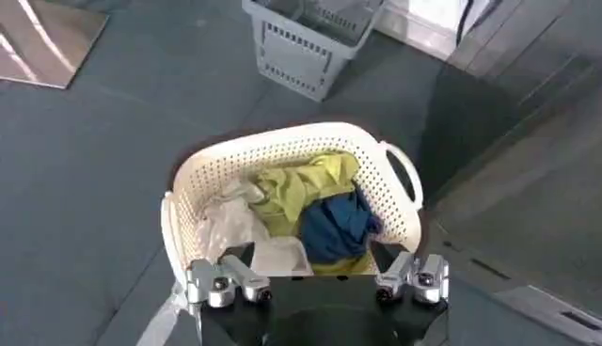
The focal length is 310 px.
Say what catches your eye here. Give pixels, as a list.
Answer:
- basket [293, 201]

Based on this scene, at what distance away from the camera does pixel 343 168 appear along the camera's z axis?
56.8cm
